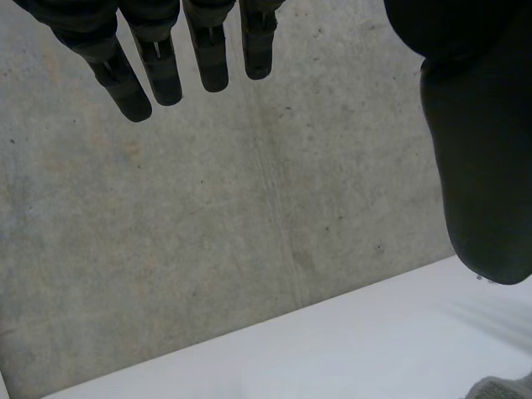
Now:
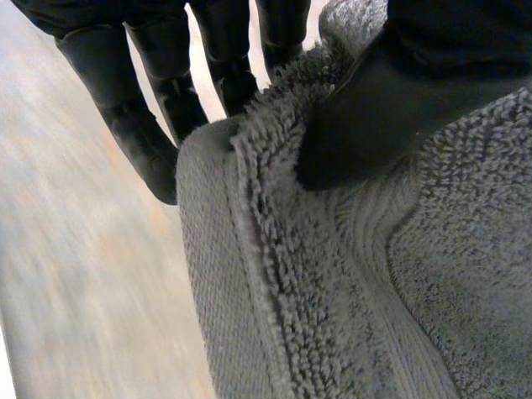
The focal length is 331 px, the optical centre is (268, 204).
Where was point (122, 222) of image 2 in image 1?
[63, 136]
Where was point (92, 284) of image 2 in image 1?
[35, 192]
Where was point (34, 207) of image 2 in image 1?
out of view
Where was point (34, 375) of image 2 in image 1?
out of view
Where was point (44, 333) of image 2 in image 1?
out of view
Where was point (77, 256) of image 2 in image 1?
[20, 166]
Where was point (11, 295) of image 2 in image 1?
out of view
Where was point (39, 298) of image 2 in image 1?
out of view
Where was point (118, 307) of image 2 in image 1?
[61, 214]
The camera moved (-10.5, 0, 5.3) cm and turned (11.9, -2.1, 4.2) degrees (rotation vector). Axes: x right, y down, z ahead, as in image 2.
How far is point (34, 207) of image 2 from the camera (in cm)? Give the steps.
In image 1: out of view, so can't triangulate
Estimated depth ≈ 55.7 cm
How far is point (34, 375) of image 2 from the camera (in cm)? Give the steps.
In image 1: out of view, so can't triangulate
Estimated depth ≈ 51.1 cm
